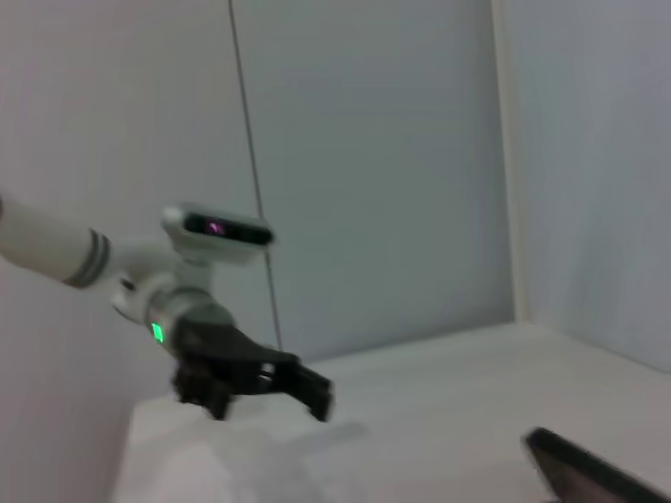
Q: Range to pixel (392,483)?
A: roughly 22.5 inches
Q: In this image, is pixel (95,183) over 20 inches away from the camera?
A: yep
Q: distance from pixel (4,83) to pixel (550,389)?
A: roughly 27.8 inches
